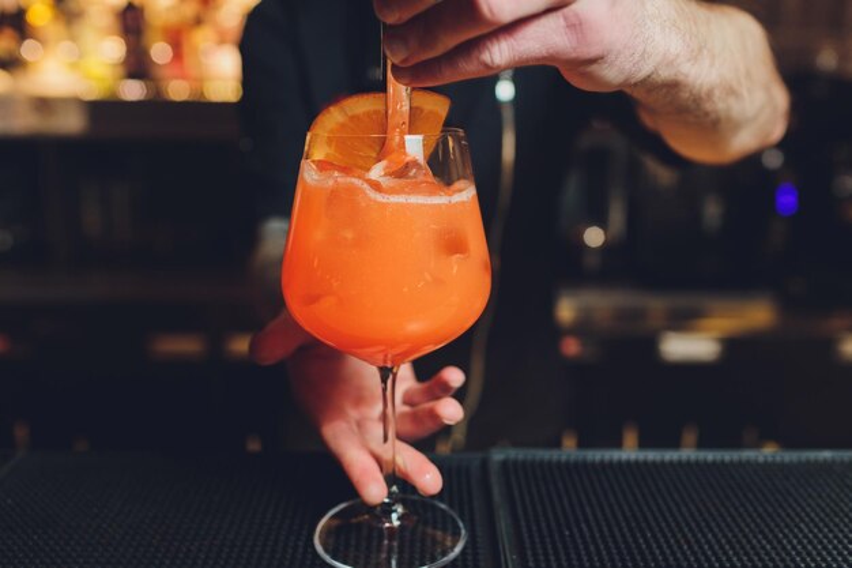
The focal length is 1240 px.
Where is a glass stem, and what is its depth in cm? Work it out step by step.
Pixel: (389, 448)
Edges: (388, 367), (391, 527)
Apparent size = sqrt((391 - 388)^2 + (527 - 367)^2) = 160 px
Actual size: about 7.9 cm
Distance from the camera = focal length * actual size / apparent size = 1240 * 7.9 / 160 = 61.2 cm
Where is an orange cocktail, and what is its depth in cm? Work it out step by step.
Pixel: (385, 262)
Edges: (290, 232), (486, 294)
Apparent size = sqrt((486 - 290)^2 + (294 - 232)^2) = 206 px
Actual size: about 9.9 cm
Distance from the camera = focal length * actual size / apparent size = 1240 * 9.9 / 206 = 59.6 cm
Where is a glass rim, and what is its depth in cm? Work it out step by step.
Pixel: (384, 135)
Edges: (306, 136), (464, 134)
Apparent size = sqrt((464 - 306)^2 + (136 - 134)^2) = 158 px
Actual size: about 7.6 cm
Distance from the camera = focal length * actual size / apparent size = 1240 * 7.6 / 158 = 59.6 cm
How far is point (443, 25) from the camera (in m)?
0.499
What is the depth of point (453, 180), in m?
0.603
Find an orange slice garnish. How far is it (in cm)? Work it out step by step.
Pixel: (368, 124)
Edges: (309, 143), (448, 105)
Apparent size = sqrt((448 - 309)^2 + (143 - 105)^2) = 144 px
Actual size: about 6.8 cm
Distance from the camera = focal length * actual size / apparent size = 1240 * 6.8 / 144 = 58.6 cm
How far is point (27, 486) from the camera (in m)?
0.636
